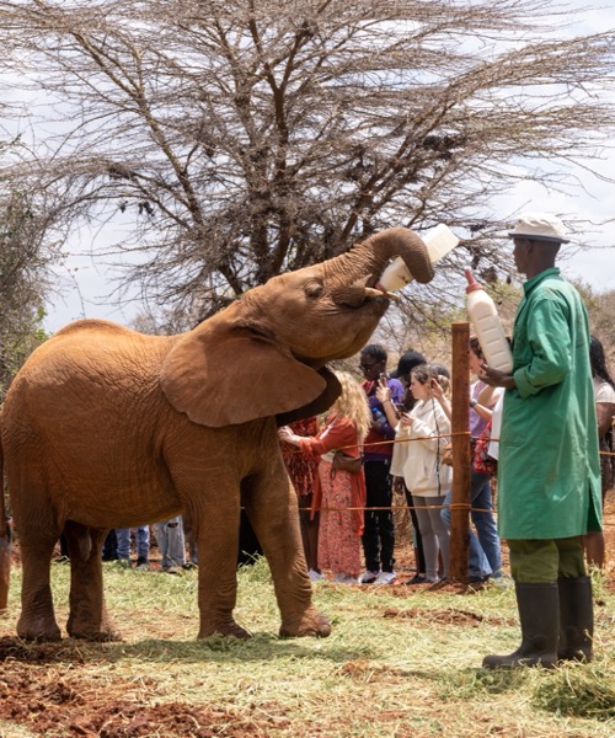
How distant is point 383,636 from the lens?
729 centimetres

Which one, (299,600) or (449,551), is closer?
(299,600)

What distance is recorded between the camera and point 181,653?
6.80 metres

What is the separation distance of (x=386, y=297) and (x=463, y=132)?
831cm

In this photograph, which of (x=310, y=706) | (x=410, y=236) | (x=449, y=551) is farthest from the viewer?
(x=449, y=551)

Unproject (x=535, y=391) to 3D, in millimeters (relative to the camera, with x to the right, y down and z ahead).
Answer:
(1043, 104, 5949)

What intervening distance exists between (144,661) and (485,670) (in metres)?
1.75

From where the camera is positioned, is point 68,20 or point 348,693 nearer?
point 348,693

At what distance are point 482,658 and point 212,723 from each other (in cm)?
188

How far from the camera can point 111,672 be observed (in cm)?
631

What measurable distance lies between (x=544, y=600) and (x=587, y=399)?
3.24 ft

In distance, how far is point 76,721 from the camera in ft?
16.9

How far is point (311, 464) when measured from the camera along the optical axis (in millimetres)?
11859

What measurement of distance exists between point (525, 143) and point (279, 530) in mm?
9200

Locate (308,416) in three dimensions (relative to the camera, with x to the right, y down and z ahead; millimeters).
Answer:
(4, 286, 7852)

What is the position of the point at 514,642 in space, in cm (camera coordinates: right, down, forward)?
(113, 150, 711)

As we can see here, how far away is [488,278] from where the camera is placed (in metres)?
15.5

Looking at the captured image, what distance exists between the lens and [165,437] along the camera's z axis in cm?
750

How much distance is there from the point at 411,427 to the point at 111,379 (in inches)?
154

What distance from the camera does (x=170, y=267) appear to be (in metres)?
15.6

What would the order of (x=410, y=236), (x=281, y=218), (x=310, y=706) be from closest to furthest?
(x=310, y=706) < (x=410, y=236) < (x=281, y=218)

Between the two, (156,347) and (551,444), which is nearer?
(551,444)

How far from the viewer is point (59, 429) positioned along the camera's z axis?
7.69 meters
